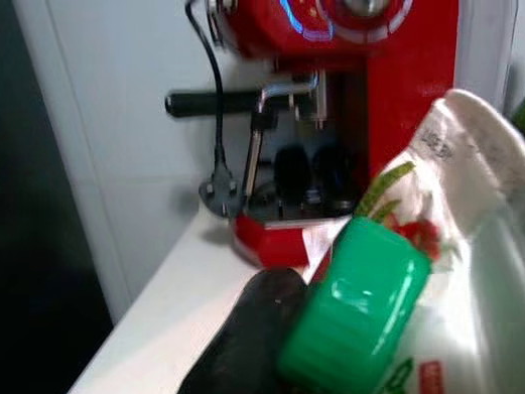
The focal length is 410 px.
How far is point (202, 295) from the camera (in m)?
0.346
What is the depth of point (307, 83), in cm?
35.6
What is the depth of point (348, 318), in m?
0.064
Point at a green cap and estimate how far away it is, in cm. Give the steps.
Pixel: (355, 307)
Endpoints: (311, 293), (400, 337)
Span in the image = sqrt((400 - 311)^2 + (337 - 293)^2) = 99 px
Physical span: about 1.7 cm
Distance from the camera = focal length * physical span / span in the image = 410 * 1.7 / 99 = 7.0 cm
